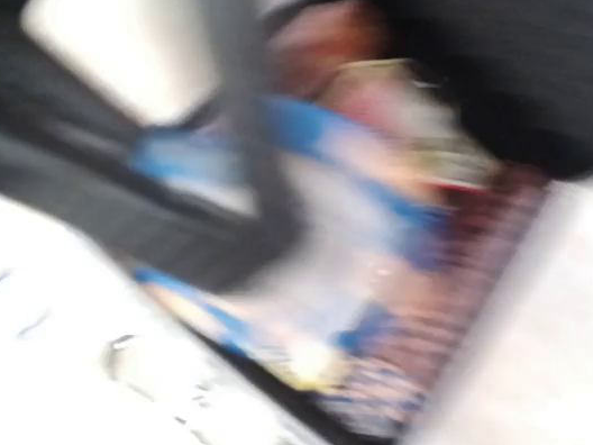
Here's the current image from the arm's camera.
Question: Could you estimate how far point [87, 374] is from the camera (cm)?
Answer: approximately 27.5 centimeters

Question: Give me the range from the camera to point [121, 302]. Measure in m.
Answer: approximately 0.288 meters

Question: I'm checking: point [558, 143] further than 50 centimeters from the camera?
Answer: no

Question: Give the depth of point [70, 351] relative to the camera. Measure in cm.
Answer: approximately 27.6 centimeters

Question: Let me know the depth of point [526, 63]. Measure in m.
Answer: approximately 0.293 meters

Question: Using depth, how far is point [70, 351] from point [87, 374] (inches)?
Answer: approximately 0.6 inches

